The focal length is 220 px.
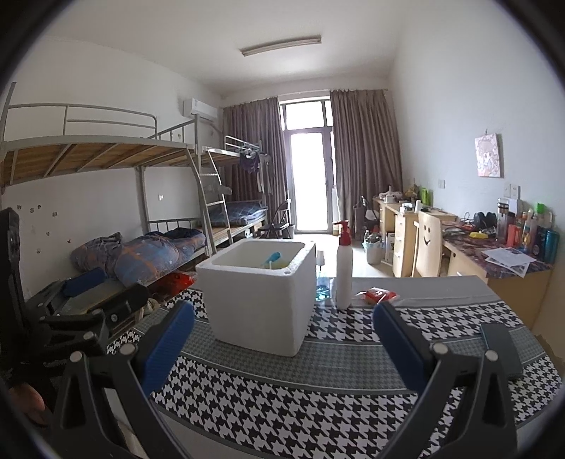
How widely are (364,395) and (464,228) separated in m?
1.244

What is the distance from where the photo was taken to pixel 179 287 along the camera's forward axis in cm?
181.0

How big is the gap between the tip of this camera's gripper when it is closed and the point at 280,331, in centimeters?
19.6

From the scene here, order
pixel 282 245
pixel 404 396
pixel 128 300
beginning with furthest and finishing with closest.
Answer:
pixel 282 245 > pixel 404 396 > pixel 128 300

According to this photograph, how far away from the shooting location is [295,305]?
291 mm

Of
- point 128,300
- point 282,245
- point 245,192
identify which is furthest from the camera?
point 245,192

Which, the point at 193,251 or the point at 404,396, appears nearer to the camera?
the point at 404,396

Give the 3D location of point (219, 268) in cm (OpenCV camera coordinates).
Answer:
(-9.4, 4.0, 31.0)

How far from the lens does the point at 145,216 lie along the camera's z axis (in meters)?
2.320

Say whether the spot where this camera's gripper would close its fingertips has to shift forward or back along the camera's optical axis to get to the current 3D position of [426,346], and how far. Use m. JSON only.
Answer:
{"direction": "back", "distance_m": 0.065}

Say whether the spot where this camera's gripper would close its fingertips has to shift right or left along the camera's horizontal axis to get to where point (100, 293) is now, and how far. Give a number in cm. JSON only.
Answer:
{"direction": "left", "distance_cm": 14.0}

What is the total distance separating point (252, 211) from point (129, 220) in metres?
1.940

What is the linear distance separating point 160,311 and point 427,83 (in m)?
2.831

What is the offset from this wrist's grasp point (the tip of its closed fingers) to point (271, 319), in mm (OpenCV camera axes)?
(-17, 77, 168)

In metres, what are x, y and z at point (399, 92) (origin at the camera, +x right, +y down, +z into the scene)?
(1.828, -2.334, 2.435)

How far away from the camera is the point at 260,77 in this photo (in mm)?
3083

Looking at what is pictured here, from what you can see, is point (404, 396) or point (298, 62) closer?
point (404, 396)

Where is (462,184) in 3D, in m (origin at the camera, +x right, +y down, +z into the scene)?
(1.511, -0.471, 1.307)

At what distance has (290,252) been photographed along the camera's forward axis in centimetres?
42.1

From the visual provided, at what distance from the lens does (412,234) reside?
5.242 feet

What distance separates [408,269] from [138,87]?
3855 mm

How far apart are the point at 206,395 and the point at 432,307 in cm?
48.3

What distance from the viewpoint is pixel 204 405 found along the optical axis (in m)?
0.221

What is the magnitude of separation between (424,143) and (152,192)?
3.510 metres

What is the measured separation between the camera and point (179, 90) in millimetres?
2580

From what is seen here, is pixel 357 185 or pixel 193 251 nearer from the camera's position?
pixel 193 251

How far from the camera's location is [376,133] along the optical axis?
3161 mm
